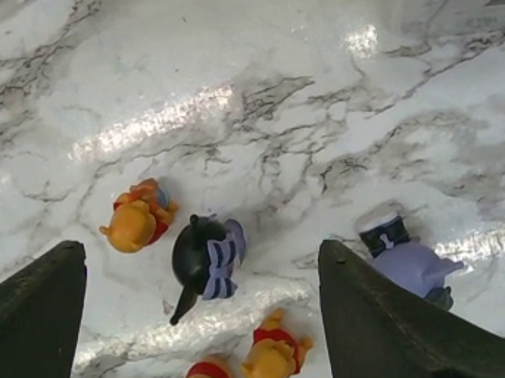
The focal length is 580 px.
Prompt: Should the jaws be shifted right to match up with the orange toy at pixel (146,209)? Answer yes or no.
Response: no

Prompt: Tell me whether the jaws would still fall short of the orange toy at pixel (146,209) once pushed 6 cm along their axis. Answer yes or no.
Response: yes

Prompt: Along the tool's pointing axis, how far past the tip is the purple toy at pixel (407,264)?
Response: 65 mm

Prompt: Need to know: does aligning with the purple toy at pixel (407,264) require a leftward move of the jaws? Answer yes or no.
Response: no

